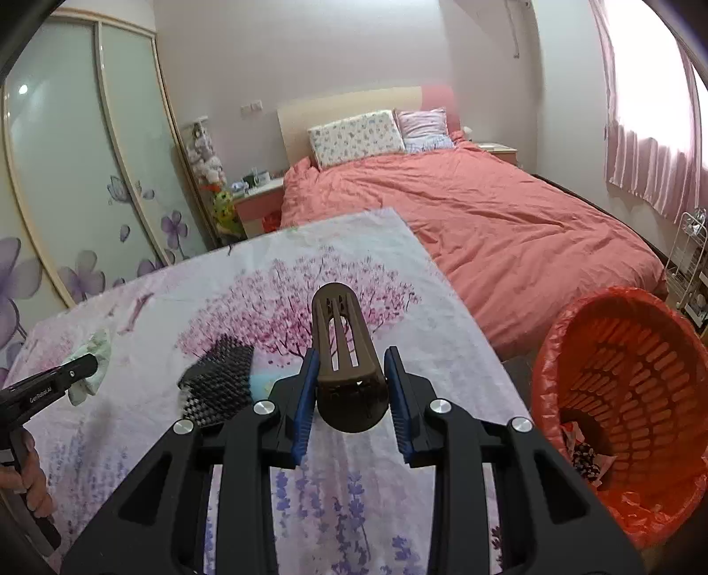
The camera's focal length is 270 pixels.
What is the distance between the camera and the spot at [132, 267]?
113.6 centimeters
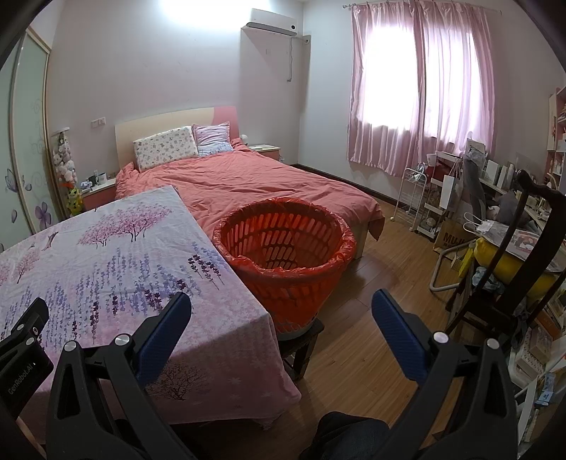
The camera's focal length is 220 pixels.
What is the distance between the camera and the spot at [342, 239]?
39.9 centimeters
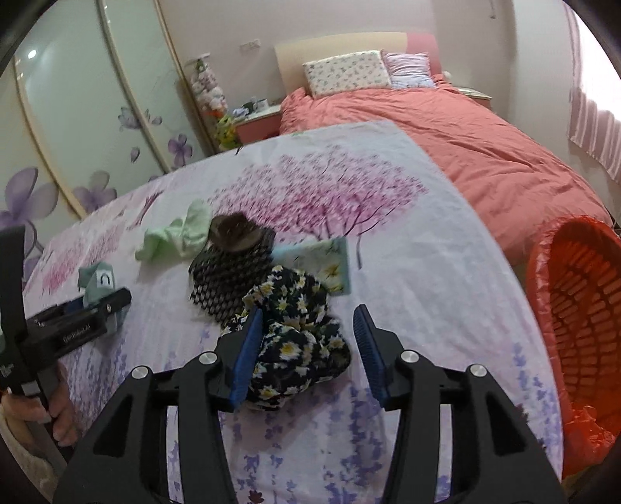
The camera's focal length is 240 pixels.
What is the distance between the camera and the spot at [151, 324]?
16.5 centimeters
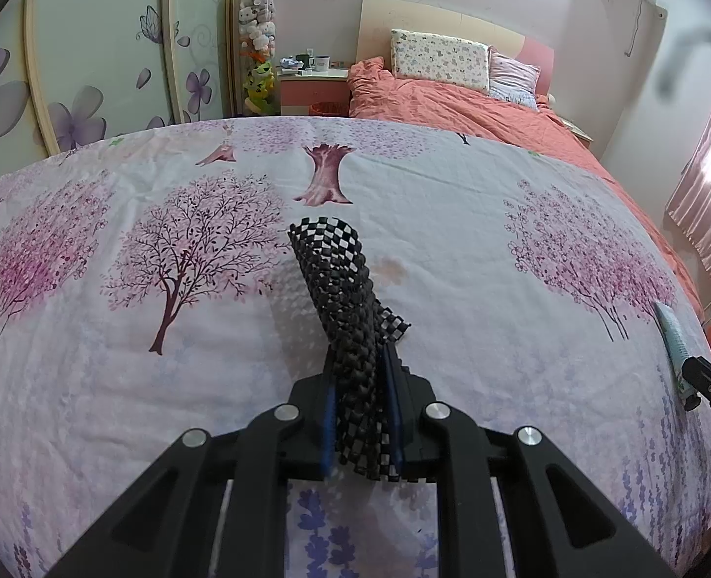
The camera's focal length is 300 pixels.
What is the distance between the camera and the spot at [555, 138]?
124.8 centimeters
